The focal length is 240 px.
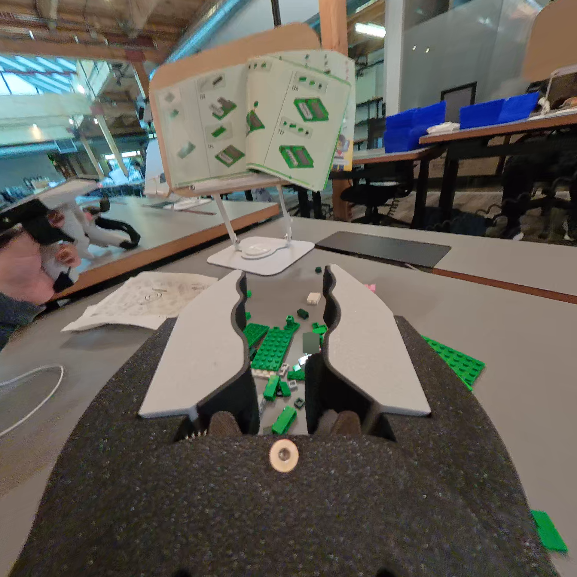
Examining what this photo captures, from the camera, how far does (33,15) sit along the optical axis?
3844 mm

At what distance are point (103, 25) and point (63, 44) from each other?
2.601 feet

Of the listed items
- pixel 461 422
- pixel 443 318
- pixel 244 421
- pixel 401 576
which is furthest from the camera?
pixel 443 318

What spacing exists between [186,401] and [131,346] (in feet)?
1.135

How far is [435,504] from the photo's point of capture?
43 millimetres

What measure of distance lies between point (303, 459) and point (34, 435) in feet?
1.123

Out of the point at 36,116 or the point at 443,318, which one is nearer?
the point at 443,318

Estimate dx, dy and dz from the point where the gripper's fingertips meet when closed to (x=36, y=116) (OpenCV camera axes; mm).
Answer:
(-5047, -3443, 4706)

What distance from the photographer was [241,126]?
44.1 centimetres

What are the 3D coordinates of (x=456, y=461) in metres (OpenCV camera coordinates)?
(0.036, 0.037, 0.052)

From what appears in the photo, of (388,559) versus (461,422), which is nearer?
(388,559)

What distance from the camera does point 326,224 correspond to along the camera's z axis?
26.96 inches

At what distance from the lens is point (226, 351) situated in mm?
78

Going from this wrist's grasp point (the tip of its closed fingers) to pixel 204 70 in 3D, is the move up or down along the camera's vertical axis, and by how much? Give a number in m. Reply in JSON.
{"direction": "up", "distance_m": 0.383}

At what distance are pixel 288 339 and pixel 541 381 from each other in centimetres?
23.5

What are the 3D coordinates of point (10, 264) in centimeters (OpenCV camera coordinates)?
(-30.5, -2.6, 26.6)

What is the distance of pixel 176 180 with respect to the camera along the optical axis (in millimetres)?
505

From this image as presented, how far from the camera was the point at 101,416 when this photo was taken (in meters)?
0.060

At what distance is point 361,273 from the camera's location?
1.365 feet

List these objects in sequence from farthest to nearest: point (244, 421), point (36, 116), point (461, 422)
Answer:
1. point (36, 116)
2. point (244, 421)
3. point (461, 422)

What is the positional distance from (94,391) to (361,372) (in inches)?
13.36

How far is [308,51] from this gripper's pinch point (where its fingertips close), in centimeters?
44.3

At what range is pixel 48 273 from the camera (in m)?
0.301

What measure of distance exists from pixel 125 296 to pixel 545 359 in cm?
58.6

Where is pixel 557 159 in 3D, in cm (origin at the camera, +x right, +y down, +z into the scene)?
(124.1, -59.7, 111.7)

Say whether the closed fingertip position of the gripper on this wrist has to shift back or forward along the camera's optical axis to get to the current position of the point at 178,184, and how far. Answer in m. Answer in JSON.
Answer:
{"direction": "forward", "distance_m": 0.362}

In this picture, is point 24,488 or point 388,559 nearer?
point 388,559
